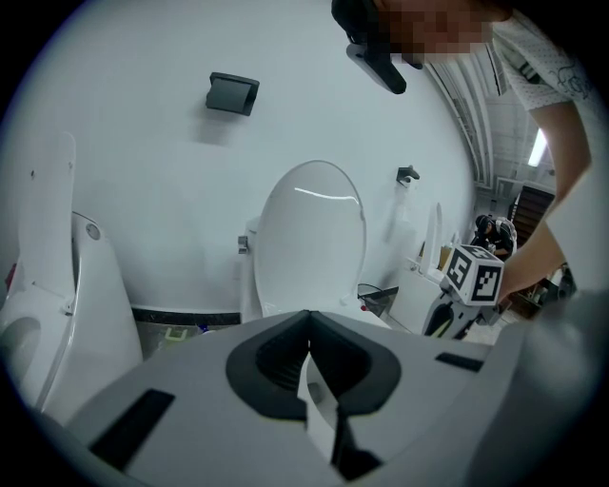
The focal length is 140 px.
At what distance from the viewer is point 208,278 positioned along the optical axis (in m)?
0.57

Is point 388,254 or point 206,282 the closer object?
point 206,282

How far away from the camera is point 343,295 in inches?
18.05

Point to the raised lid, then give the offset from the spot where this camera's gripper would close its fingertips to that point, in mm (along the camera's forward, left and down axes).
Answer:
(310, 238), offset (269, -5, -64)

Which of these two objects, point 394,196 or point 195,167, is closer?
point 195,167

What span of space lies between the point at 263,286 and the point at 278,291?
44mm

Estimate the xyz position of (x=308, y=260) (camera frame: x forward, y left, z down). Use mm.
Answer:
(385, -8, 48)

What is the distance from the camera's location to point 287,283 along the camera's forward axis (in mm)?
365

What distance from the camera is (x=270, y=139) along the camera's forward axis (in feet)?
1.64

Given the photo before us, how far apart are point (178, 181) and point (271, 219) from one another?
444 millimetres

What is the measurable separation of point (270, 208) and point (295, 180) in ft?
0.32

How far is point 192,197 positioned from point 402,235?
1.44m

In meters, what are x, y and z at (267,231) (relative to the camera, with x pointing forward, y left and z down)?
(0.323, 0.087, -0.025)

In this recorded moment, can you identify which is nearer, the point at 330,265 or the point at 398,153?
the point at 330,265

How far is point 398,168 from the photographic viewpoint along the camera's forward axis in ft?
2.77

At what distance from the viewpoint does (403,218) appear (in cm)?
102.8

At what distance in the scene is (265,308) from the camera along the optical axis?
1.055ft

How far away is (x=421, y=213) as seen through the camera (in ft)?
3.77
